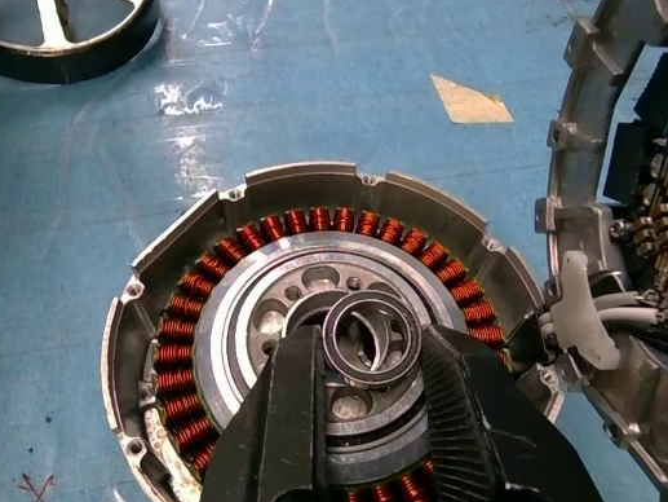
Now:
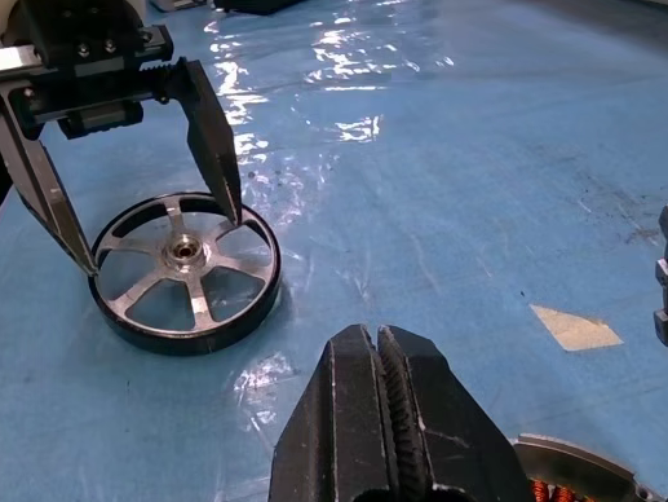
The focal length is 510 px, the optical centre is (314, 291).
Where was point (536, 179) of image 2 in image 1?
out of view
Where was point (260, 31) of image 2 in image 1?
out of view
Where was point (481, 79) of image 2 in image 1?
out of view
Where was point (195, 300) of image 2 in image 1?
[45, 13]
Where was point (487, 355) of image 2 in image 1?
[371, 116]
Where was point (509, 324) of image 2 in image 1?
[403, 89]
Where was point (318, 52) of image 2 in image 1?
out of view
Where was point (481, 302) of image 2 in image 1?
[380, 64]
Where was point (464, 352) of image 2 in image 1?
[347, 111]
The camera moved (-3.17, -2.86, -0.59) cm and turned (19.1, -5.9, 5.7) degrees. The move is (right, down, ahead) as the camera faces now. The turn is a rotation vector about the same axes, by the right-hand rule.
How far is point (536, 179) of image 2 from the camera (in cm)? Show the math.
Match in image 1: out of view, so can't triangulate
Estimated depth ≈ 30.9 cm
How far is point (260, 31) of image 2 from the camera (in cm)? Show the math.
Match in image 1: out of view, so can't triangulate
Estimated depth ≈ 62.5 cm
